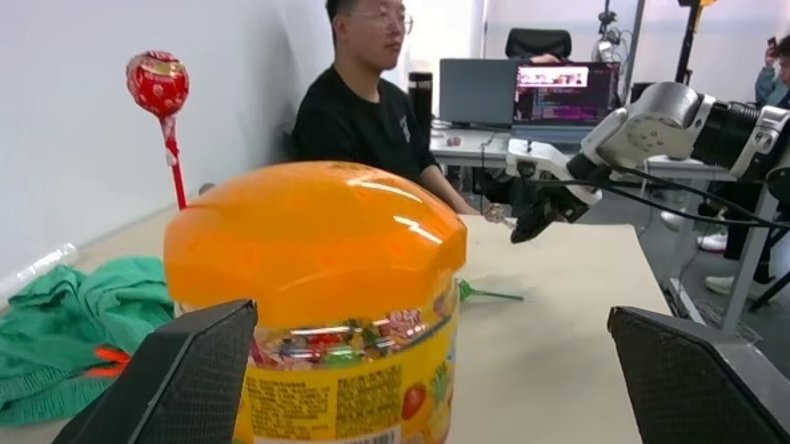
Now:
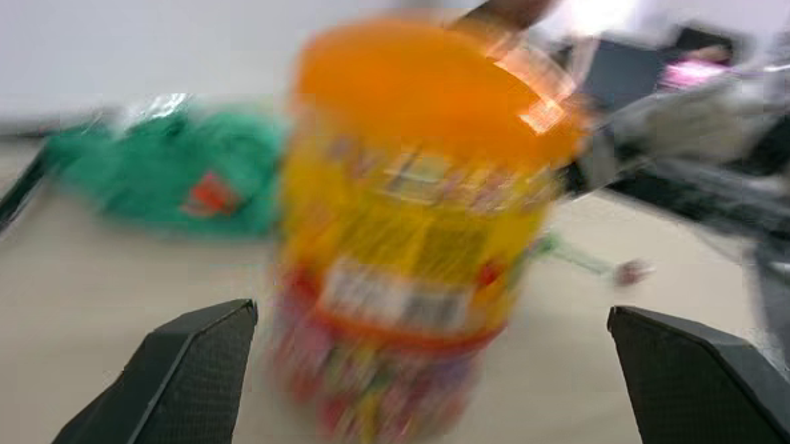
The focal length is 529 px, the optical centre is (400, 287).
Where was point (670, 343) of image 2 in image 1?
on the gripper
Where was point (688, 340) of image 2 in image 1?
on the gripper
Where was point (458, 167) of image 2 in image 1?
[353, 317]
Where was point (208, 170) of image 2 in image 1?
[105, 329]
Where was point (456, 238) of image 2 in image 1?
[372, 379]
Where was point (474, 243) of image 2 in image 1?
[392, 377]
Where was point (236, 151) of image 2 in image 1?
[130, 300]
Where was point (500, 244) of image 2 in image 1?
[417, 369]
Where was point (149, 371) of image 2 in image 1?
on the gripper
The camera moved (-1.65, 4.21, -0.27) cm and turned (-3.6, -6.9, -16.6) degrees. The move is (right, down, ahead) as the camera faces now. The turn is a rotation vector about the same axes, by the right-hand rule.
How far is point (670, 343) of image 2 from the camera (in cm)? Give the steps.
Same point in image 1: it moves with the camera, so can't triangulate
Estimated depth ~ 8.2 cm
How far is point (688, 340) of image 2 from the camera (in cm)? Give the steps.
Same point in image 1: it moves with the camera, so can't triangulate
Estimated depth ~ 7.7 cm
